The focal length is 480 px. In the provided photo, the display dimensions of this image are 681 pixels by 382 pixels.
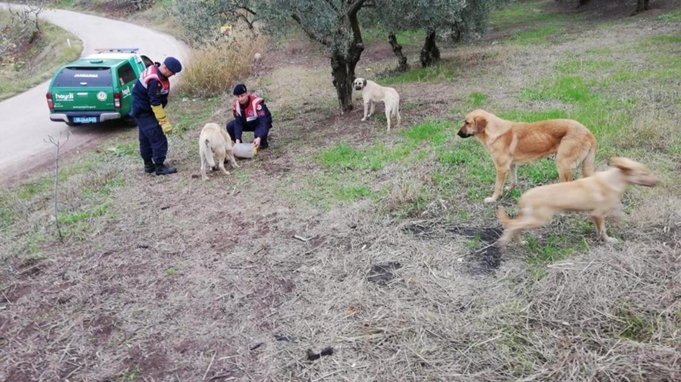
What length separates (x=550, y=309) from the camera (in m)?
3.89

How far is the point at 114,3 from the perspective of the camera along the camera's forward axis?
4338cm

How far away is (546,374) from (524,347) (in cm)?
28

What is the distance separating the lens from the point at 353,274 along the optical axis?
476 centimetres

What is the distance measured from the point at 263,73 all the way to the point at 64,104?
7.07 meters

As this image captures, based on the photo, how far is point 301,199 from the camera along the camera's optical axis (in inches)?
264

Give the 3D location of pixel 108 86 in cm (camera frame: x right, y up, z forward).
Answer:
(-596, 268, 1241)

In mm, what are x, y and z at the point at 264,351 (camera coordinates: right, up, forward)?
(-613, -1298, 3920)

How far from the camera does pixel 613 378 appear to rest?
10.7 ft

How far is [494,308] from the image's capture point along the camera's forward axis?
4004 mm

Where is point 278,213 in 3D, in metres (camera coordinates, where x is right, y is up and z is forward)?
(-0.81, -0.30, 6.30)

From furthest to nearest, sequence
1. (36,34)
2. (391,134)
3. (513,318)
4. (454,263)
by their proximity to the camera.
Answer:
(36,34) > (391,134) > (454,263) > (513,318)

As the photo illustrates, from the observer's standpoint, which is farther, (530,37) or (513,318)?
(530,37)

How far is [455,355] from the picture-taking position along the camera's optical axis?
3.64m

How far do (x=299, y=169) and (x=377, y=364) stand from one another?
4729mm

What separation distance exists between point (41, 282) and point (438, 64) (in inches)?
539

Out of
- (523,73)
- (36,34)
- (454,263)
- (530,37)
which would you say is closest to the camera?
(454,263)

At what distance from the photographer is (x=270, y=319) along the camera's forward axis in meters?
4.28

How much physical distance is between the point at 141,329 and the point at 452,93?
31.3 feet

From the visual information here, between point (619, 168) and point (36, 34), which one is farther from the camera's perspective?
point (36, 34)

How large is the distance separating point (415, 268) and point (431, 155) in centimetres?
308

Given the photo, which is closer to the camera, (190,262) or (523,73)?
(190,262)

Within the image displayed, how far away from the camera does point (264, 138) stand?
9.40 m
